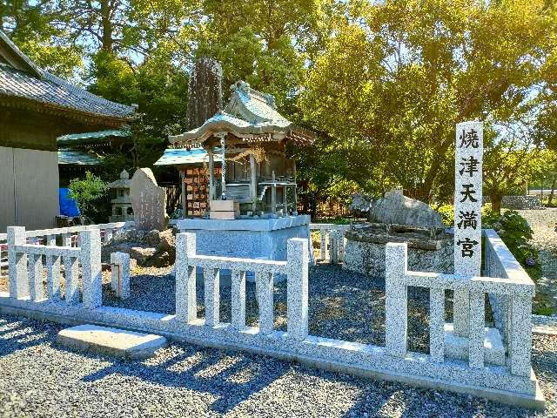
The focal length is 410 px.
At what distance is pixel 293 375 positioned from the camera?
12.5ft

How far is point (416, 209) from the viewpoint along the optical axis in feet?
27.1

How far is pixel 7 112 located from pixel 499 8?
40.1ft

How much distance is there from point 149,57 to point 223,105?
9.84m

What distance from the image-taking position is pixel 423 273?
11.9 ft

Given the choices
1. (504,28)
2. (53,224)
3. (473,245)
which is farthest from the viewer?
(53,224)

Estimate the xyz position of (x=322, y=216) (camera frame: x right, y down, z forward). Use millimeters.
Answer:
(2104, 354, 19719)

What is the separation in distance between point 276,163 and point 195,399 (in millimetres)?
6358

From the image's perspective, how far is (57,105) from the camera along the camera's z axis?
9.77 m

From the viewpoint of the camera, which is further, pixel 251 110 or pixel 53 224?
pixel 53 224

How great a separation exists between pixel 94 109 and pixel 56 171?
7.87 ft

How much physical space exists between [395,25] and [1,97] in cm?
968

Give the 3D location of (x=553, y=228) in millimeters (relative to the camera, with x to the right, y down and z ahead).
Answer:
(11404, 813, 17109)

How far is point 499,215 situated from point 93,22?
83.1ft

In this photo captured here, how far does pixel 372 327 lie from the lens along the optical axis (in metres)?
5.07

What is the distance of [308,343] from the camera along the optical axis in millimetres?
4023

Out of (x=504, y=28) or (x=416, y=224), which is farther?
(x=504, y=28)

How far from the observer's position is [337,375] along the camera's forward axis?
3789mm

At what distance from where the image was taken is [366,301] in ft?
20.5

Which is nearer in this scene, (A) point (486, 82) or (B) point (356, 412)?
(B) point (356, 412)

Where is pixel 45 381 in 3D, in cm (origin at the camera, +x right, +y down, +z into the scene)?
(-210, 156, 372)

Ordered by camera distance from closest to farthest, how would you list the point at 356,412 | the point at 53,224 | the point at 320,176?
1. the point at 356,412
2. the point at 53,224
3. the point at 320,176

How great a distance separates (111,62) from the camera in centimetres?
2108
